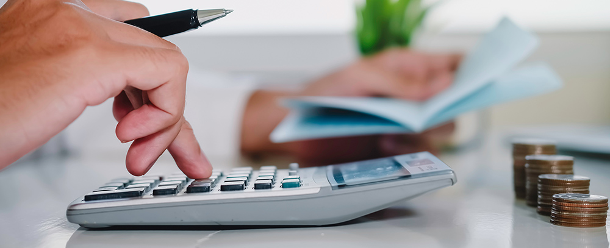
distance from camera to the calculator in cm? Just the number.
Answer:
23.6
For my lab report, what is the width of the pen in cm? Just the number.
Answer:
0.9
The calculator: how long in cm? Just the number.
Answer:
16.0
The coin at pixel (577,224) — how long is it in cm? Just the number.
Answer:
2.2
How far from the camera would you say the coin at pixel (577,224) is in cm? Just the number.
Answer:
23.2
